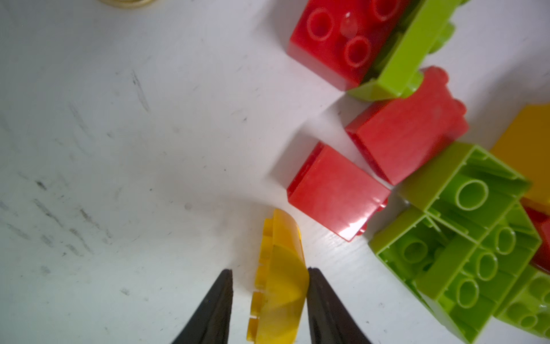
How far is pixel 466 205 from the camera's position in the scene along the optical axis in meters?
0.085

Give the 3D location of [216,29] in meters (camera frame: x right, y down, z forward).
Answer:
(-0.025, -0.060, 0.089)

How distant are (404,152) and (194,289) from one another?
0.467 feet

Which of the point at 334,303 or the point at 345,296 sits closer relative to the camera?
the point at 334,303

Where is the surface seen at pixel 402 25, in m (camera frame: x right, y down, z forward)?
(0.048, -0.049, 0.070)

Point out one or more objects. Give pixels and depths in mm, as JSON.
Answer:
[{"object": "curved yellow lego", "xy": [282, 268], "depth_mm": 83}]

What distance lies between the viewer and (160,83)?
96 millimetres

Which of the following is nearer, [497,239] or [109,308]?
[497,239]

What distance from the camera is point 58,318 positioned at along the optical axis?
5.38 inches

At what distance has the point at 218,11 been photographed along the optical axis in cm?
8.7

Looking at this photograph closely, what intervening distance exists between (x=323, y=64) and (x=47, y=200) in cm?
16.7

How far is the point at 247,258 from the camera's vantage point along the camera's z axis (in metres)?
0.120

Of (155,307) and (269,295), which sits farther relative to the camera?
(155,307)

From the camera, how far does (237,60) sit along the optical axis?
3.63 inches

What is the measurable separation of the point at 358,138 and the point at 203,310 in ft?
0.292

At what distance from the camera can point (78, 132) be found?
103 mm

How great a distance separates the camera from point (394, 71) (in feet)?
0.208

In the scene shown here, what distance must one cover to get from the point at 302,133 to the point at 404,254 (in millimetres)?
82
